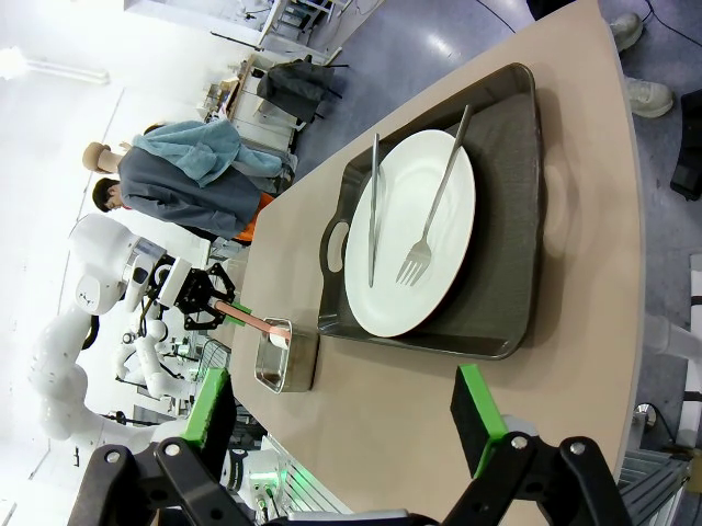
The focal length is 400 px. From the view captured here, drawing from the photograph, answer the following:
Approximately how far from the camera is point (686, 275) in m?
0.790

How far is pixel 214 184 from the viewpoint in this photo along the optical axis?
200.4 centimetres

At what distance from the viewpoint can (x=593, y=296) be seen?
0.262 m

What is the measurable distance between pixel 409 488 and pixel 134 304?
495mm

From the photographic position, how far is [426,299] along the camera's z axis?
15.86 inches

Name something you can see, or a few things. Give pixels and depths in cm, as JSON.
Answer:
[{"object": "plate", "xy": [400, 194], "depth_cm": 50.7}]

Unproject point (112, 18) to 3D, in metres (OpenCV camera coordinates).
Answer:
(-2.674, -2.814, 3.223)

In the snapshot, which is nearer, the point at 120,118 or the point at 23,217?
the point at 23,217

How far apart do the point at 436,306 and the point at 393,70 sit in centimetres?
261.2

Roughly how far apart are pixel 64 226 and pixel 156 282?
4148mm

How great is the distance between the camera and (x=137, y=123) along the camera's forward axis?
4184 millimetres

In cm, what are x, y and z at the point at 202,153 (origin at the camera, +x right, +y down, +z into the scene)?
(-77.2, -59.9, 190.3)

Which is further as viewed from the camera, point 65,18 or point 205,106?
point 205,106

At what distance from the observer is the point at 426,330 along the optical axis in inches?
16.68

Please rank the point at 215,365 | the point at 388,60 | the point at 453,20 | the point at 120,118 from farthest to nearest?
the point at 120,118 > the point at 388,60 > the point at 215,365 > the point at 453,20

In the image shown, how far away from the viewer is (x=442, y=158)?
0.442 metres

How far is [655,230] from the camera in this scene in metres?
0.897

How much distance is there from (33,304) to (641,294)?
4.706m
